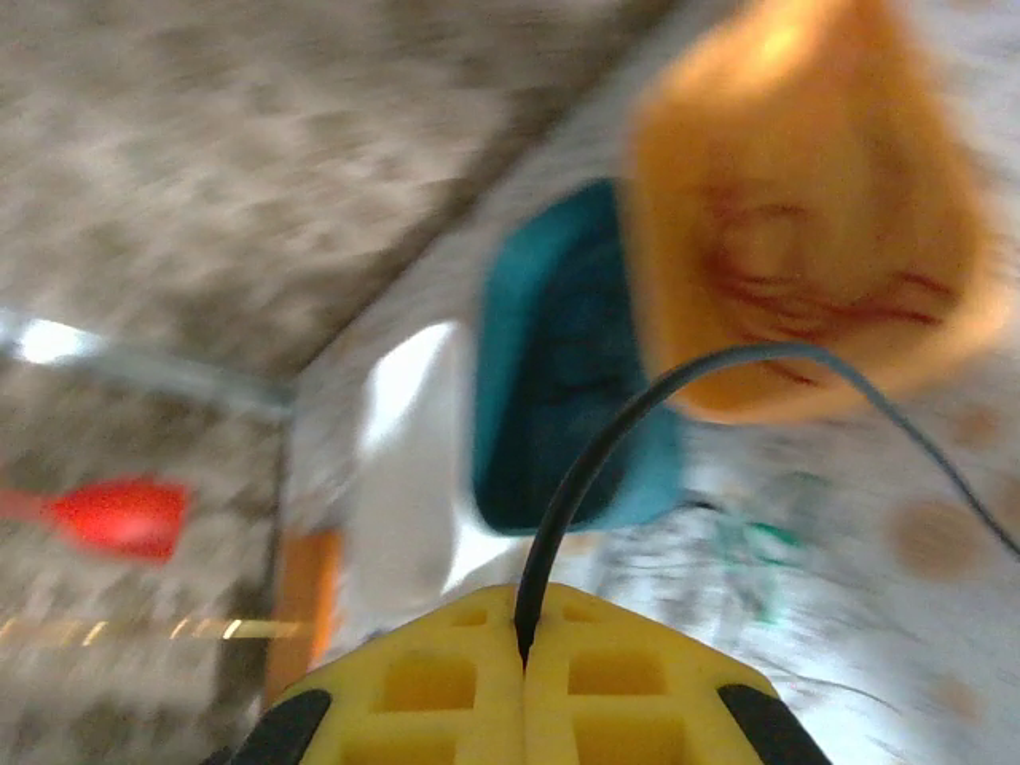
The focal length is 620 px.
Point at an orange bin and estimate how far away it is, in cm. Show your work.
Location: (802, 206)
Endpoints: (627, 196), (977, 196)
Size in the image = 977 - 627 = 350 px
Physical size ≈ 19.1 cm
Depth = focal length * physical size / size in the image = 620 * 19.1 / 350 = 33.8 cm
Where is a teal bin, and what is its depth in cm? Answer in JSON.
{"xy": [558, 346], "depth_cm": 51.0}
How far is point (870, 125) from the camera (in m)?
0.354
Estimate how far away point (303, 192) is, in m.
0.669
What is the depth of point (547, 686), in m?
0.064
